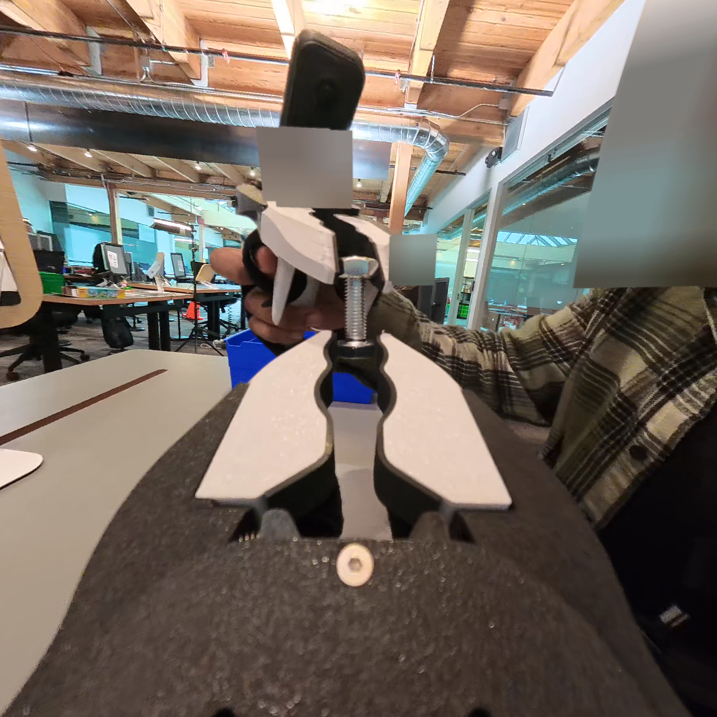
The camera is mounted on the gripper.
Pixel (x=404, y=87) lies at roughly 133 inches from the camera.
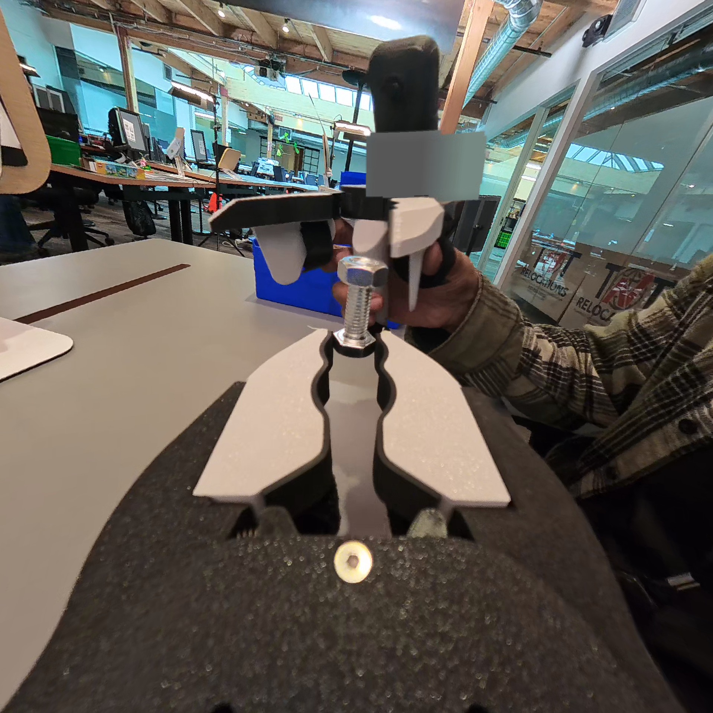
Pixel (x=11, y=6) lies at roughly 192 inches from the camera.
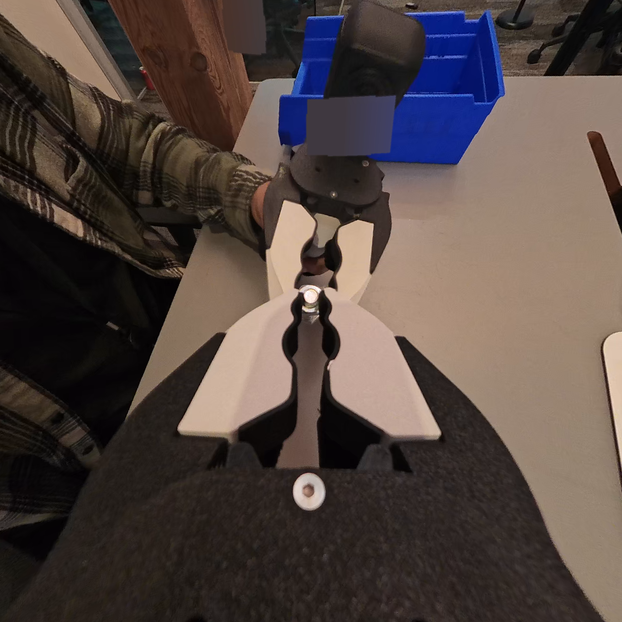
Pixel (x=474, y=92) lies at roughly 15 inches from the camera.
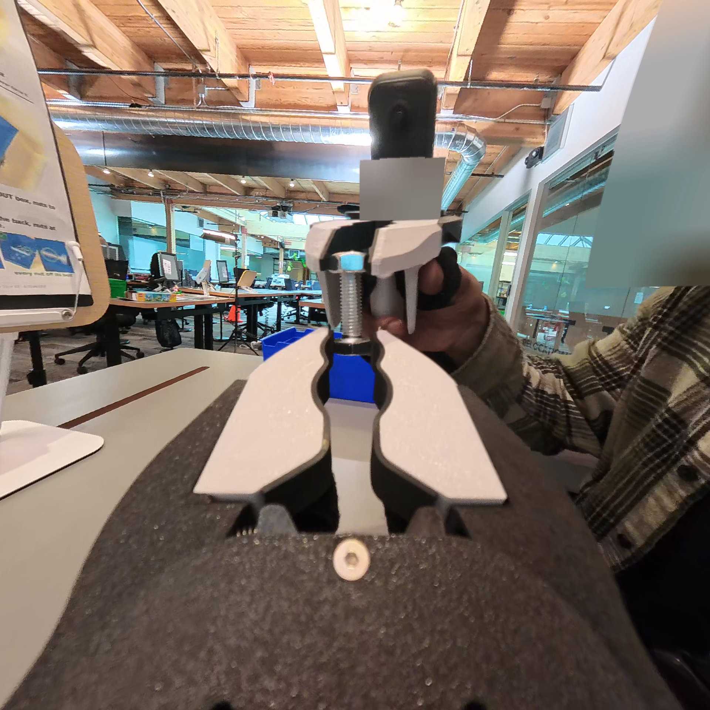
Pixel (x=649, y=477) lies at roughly 10 inches from the camera.
